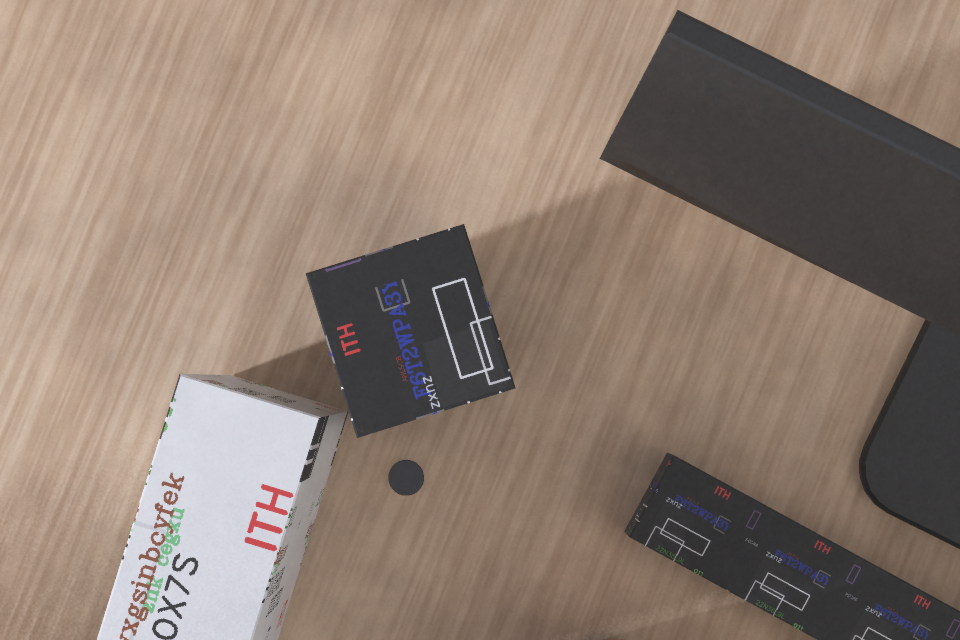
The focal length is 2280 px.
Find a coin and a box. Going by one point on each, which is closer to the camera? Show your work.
Coin: pixel (406, 477), depth ≈ 114.9 cm
Box: pixel (410, 330), depth ≈ 95.4 cm
Depths: 95.4 < 114.9
Answer: box
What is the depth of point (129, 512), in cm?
115.1
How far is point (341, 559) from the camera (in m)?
1.150
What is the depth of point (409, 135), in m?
1.156
